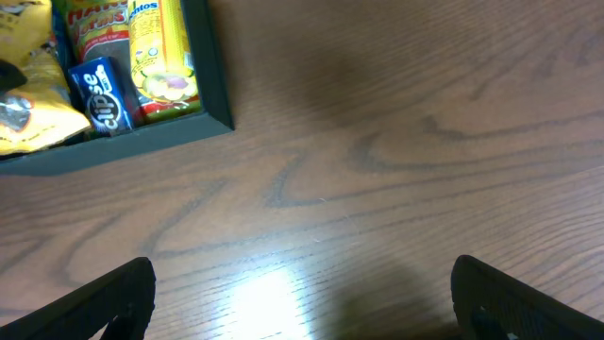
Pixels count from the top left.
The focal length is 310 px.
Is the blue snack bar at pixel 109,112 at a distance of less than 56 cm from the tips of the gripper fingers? Yes
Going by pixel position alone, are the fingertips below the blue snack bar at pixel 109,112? Yes
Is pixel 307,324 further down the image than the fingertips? Yes
